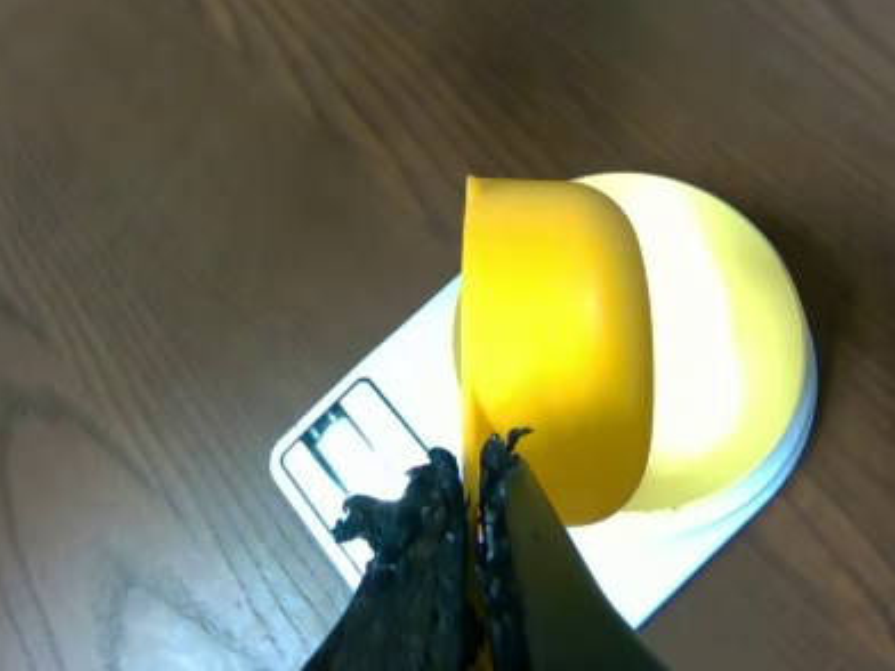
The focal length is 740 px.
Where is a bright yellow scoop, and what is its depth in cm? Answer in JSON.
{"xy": [555, 364], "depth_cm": 11.2}
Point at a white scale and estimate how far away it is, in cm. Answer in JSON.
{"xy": [389, 411], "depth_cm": 32.2}
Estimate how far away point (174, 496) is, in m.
0.349
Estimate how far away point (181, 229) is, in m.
0.397
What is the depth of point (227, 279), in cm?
38.2
